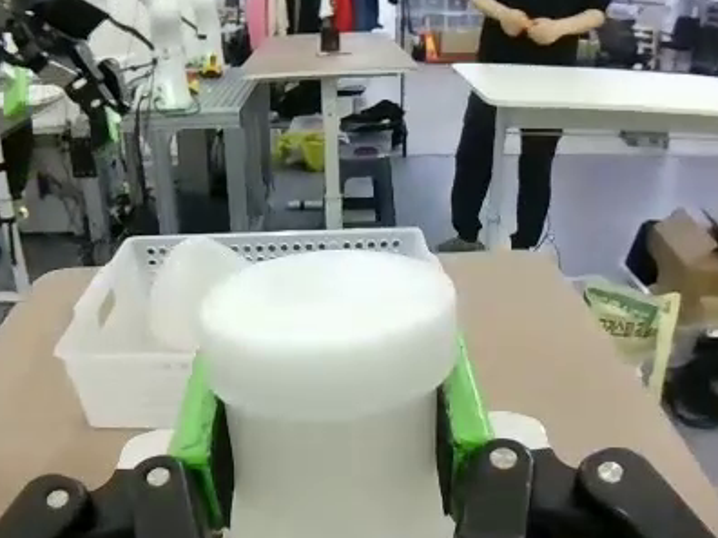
the surface at x=53, y=20 camera depth: 48 centimetres
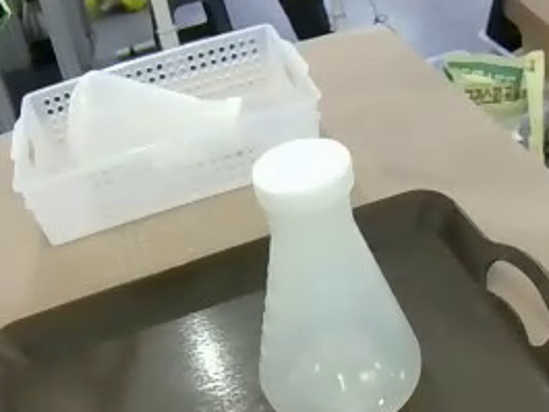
the surface at x=210, y=94 camera depth: 85 centimetres
